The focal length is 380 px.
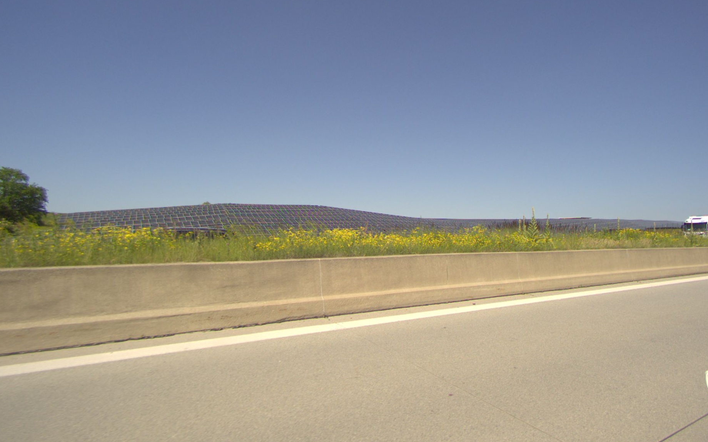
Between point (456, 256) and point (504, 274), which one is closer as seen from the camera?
point (456, 256)

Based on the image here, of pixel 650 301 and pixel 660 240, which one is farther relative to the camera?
pixel 660 240

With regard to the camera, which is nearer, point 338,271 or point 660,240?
point 338,271

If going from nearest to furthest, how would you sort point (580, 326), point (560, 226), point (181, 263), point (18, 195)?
point (181, 263) → point (580, 326) → point (560, 226) → point (18, 195)

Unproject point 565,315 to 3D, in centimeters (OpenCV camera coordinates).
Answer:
(364, 156, 649)

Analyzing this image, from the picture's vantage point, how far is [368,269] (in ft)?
22.0

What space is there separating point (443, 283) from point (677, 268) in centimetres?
1058

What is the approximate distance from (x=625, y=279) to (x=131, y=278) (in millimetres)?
12135

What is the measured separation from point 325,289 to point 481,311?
274cm

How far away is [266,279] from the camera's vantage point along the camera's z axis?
582 centimetres

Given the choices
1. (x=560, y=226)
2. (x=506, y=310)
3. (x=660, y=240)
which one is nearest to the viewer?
(x=506, y=310)

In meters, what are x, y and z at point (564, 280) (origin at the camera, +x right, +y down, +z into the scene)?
(5.29, 1.43, 9.48)

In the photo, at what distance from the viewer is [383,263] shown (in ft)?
22.6

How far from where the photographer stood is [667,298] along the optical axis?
26.8 ft

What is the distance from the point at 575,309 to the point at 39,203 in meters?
101

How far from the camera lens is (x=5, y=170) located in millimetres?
76425

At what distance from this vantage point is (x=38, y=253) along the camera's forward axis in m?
5.24

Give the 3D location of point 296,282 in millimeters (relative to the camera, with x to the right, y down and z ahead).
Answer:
(-916, 941, 6027)

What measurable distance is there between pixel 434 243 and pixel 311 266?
3252 mm

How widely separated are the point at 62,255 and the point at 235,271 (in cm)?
237

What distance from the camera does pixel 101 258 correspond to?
553 centimetres

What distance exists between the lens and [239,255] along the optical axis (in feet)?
20.0

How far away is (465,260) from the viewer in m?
7.95
